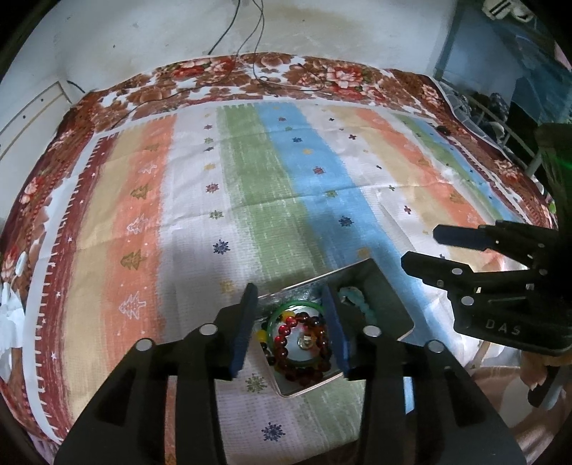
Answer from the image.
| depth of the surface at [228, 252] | 0.28 m |
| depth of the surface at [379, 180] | 0.41 m |
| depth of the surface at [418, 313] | 0.25 m |
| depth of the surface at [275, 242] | 0.30 m |
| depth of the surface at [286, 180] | 0.37 m |
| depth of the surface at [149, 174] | 0.35 m |
